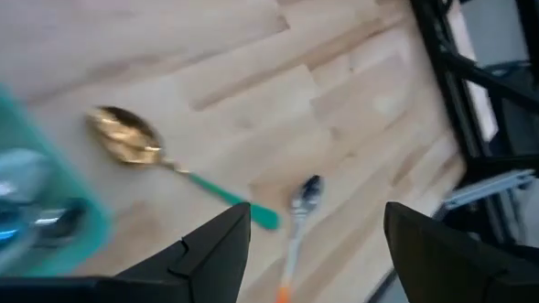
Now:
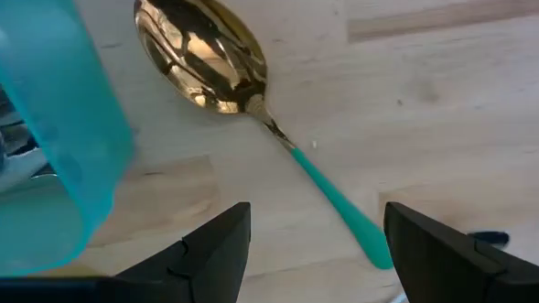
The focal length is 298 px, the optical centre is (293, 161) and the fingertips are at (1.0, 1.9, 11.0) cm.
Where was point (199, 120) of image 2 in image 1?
[128, 178]
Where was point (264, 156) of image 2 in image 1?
[175, 187]
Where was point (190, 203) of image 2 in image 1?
[140, 236]
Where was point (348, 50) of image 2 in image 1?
[195, 115]
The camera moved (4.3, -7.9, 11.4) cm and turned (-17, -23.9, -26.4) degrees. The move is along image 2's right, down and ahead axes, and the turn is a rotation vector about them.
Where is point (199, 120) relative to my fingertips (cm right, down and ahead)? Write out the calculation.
Match in image 1: (128, 178)
Lens distortion: small
Without the rotation = (128, 178) rotated by (17, 23.9, 26.4) degrees = (287, 50)
Shift in x = 287 − 199 = 88 px
Pixels from centre = 287 − 293 = -6 px
Depth = (focal length × move right − pixels from centre × move ahead) ÷ shift = (298 × 4.3 − (-6) × 11.4) ÷ 88 = (1281.4 − (-68.4)) ÷ 88 = 1349.8 ÷ 88 = 15.3 cm
Right of the camera = (x − centre x) × depth ÷ focal length = (199 − 293) × 15.3 ÷ 298 = -4.8 cm
Down from the camera = (y − centre y) × depth ÷ focal length = (120 − 161) × 15.3 ÷ 298 = -2.1 cm
From the fingertips = (right, down, depth) − fingertips = (-4.8, -2.1, 15.3) − (1.0, 1.9, 11.0) = (-5.8, -4.0, 4.3) cm
Is that point where the fingertips would close? no
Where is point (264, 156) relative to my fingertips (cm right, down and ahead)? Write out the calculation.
Match in image 1: (175, 187)
Lens distortion: small
Without the rotation = (175, 187) rotated by (17, 23.9, 26.4) degrees = (321, 75)
Shift in y = 75 − 156 = -81 px
Pixels from centre = 75 − 161 = -86 px
Depth = (focal length × move down − pixels from centre × move ahead) ÷ shift = (298 × (-7.9) − (-86) × 11.4) ÷ (-81) = (-2354.2 − (-980.4)) ÷ (-81) = -1373.8 ÷ (-81) = 17.0 cm
Right of the camera = (x − centre x) × depth ÷ focal length = (264 − 293) × 17.0 ÷ 298 = -1.7 cm
Down from the camera = (y − centre y) × depth ÷ focal length = (156 − 161) × 17.0 ÷ 298 = -0.3 cm
From the fingertips = (right, down, depth) − fingertips = (-1.7, -0.3, 17.0) − (1.0, 1.9, 11.0) = (-2.7, -2.2, 6.0) cm
Is that point where the fingertips would close? no
